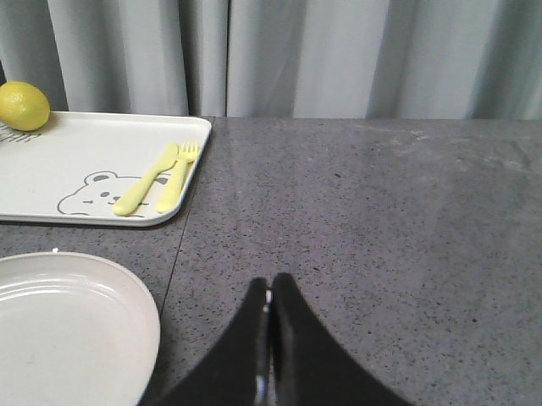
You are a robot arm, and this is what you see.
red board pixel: red board not found
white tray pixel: (77, 161)
